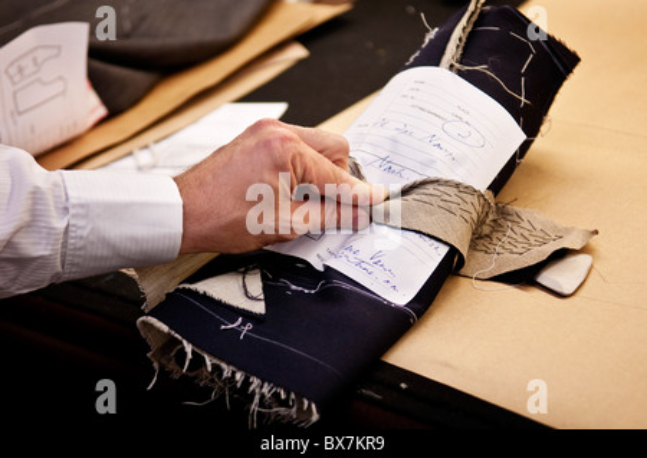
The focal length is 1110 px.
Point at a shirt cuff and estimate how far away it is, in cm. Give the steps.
Pixel: (120, 221)
Endpoints: (68, 233), (181, 207)
Size in the image = √((181 − 68)² + (233 − 207)²) = 116 px
Actual size ≈ 7.5 cm
Depth = focal length × actual size ÷ size in the image = 1110 × 7.5 ÷ 116 = 71.8 cm
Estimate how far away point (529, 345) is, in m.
0.69
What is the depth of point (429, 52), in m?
0.83
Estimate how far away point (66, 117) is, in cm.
98.4
